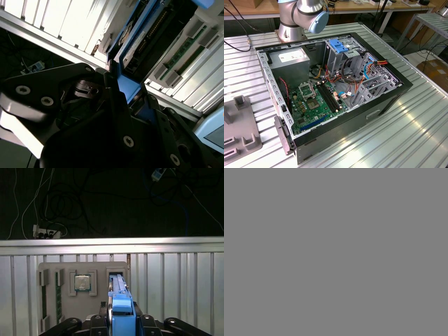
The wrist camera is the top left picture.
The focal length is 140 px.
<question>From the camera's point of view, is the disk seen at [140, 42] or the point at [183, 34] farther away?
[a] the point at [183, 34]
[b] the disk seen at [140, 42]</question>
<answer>[a]</answer>
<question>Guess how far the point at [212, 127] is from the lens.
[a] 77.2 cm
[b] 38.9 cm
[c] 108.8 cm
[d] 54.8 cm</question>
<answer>[b]</answer>
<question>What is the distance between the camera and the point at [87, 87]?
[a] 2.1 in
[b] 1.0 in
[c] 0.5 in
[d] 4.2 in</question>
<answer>[d]</answer>
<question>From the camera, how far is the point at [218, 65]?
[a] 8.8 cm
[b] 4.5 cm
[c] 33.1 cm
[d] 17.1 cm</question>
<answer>[c]</answer>
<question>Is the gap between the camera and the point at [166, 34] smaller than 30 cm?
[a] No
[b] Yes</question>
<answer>[b]</answer>
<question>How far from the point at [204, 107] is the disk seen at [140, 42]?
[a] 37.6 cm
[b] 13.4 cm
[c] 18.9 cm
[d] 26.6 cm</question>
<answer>[a]</answer>
